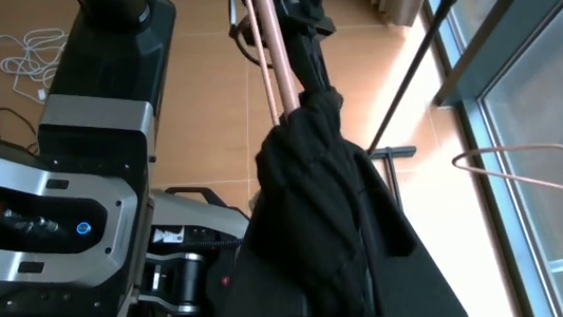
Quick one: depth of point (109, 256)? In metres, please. Roughly 0.413 metres from the viewpoint.
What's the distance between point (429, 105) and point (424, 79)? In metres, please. They're about 0.141 metres apart.
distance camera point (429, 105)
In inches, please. Approximately 57.9 inches.
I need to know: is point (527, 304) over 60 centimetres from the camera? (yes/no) yes
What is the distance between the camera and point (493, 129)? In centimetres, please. Somewhere near 135.3 centimetres.
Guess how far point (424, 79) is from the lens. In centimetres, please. Point (424, 79) sits about 153.5 centimetres away.
